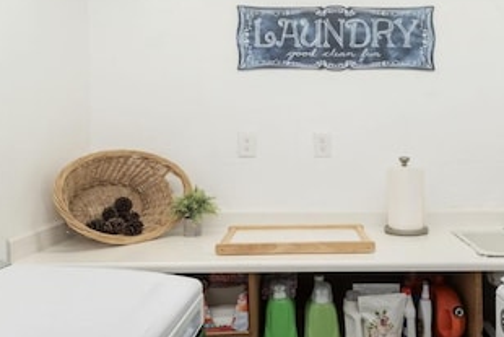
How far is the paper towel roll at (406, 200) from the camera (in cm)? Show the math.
Endpoints: (405, 155), (405, 236)
True size ≈ 31.0 cm
Size in pixels = 236 - 155 = 81 px
Focal length ≈ 500 px
Distance from the camera = focal length · true size / size in pixels = 500 · 31.0 / 81 = 191.4 cm
